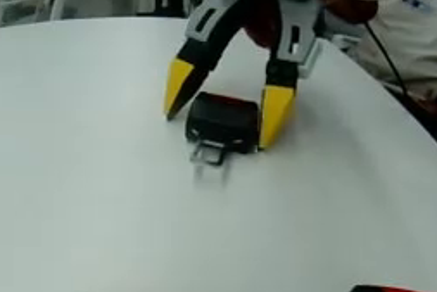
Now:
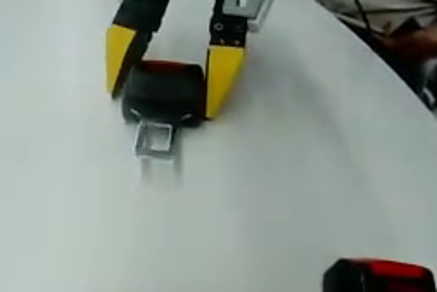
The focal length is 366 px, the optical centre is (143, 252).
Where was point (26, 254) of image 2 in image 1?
[70, 248]
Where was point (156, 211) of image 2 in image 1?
[195, 226]
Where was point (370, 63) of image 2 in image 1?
[407, 120]
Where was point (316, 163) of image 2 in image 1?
[348, 201]
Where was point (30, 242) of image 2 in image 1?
[75, 239]
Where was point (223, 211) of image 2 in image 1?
[258, 233]
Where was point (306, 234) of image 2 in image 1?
[334, 260]
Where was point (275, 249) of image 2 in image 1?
[304, 270]
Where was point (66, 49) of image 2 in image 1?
[125, 84]
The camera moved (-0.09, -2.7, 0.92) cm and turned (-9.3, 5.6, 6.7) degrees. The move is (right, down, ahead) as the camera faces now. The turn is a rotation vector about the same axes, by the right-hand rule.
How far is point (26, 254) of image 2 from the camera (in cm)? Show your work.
Same point in image 1: (70, 248)
Lens distortion: small
With the camera's turn undone = (70, 248) rotated by (9.3, -5.6, -6.7) degrees = (27, 198)
Parallax in y = 198 - 254 = -56 px
Pixels from centre = 198 - 252 = -54 px
Depth = (focal length · move down - pixels from centre · move ahead) / parallax = (366 · (-2.7) - (-54) · 0.92) / (-56) = (-988.2 - (-49.68)) / (-56) = -938.52 / (-56) = 16.8 cm
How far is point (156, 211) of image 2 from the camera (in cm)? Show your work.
Same point in image 1: (195, 226)
Lens distortion: small
With the camera's turn undone = (195, 226) rotated by (9.3, -5.6, -6.7) degrees = (153, 162)
Parallax in y = 162 - 211 = -49 px
Pixels from centre = 162 - 252 = -90 px
Depth = (focal length · move down - pixels from centre · move ahead) / parallax = (366 · (-2.7) - (-90) · 0.92) / (-49) = (-988.2 - (-82.8)) / (-49) = -905.4 / (-49) = 18.5 cm
